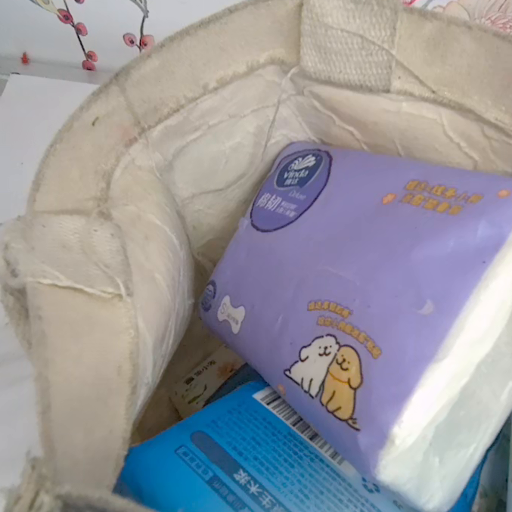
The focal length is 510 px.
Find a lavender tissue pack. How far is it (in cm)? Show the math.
Pixel: (376, 287)
Opposite edges: (308, 422), (466, 170)
Apparent size = sqrt((466 - 308)^2 + (422 - 170)^2) = 297 px
True size ≈ 9.7 cm
Distance from the camera = focal length * true size / apparent size = 510 * 9.7 / 297 = 16.7 cm
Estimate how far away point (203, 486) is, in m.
0.17
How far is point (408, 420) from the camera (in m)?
0.15
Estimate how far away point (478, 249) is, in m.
0.16
